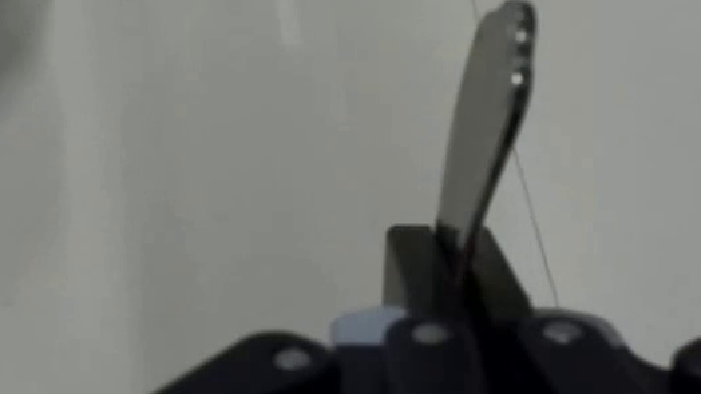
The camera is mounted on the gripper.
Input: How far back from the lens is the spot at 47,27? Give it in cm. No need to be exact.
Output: Close to 28 centimeters.
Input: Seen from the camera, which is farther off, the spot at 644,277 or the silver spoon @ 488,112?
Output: The spot at 644,277, I'd say.
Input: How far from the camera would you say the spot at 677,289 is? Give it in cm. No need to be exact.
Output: Estimated at 35 centimeters.
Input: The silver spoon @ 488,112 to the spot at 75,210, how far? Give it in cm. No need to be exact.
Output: Straight line: 15 centimeters.
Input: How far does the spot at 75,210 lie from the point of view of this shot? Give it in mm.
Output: Approximately 266 millimeters.
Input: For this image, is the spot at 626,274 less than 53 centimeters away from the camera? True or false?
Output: True
